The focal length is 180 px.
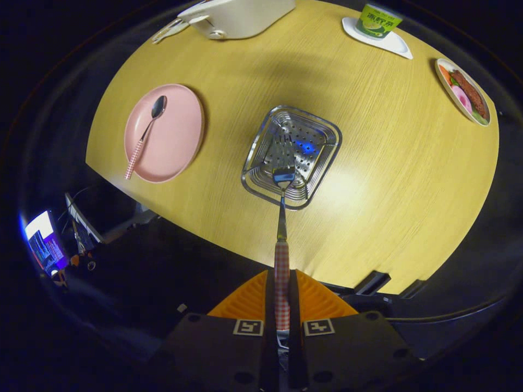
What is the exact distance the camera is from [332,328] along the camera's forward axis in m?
0.05

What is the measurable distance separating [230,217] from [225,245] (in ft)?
0.25

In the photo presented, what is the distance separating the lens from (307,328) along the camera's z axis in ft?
0.18

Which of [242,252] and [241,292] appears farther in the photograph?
[242,252]

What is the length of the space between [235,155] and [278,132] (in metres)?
0.08

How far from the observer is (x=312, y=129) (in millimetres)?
225

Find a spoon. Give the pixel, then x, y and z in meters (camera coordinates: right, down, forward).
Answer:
[146, 133], at (-0.246, -0.150, 0.295)

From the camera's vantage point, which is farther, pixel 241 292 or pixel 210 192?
pixel 210 192

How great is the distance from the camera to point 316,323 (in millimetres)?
58

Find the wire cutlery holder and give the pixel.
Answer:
[324,163]

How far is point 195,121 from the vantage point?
26.3 centimetres

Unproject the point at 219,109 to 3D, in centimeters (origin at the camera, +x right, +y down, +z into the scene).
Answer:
(-7.2, -16.1, 25.6)

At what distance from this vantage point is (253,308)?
0.269ft

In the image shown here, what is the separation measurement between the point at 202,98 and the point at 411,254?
20.49 inches

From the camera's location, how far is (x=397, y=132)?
19.3cm

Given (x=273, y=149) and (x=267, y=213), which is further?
(x=267, y=213)

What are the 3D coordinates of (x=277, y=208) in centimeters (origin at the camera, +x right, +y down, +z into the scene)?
(2.5, 2.3, 27.9)

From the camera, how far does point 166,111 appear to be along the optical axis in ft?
0.89

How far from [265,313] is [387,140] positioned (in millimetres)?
278
